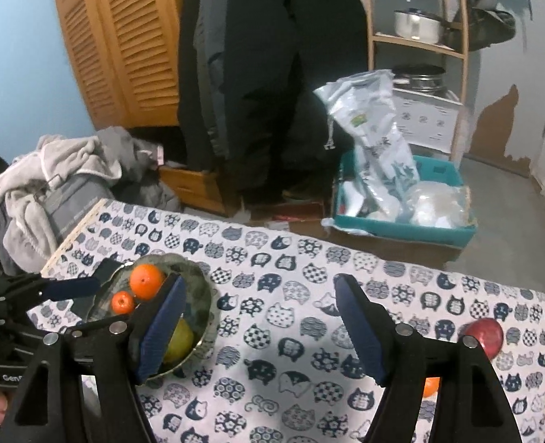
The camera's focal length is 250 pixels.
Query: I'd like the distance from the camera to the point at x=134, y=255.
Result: 492 mm.
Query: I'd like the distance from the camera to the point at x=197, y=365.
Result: 315 mm.
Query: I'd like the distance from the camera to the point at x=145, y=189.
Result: 937 mm.
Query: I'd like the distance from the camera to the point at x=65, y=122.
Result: 839 mm.
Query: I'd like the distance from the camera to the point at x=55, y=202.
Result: 492 mm.
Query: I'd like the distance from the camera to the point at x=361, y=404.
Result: 258 mm.
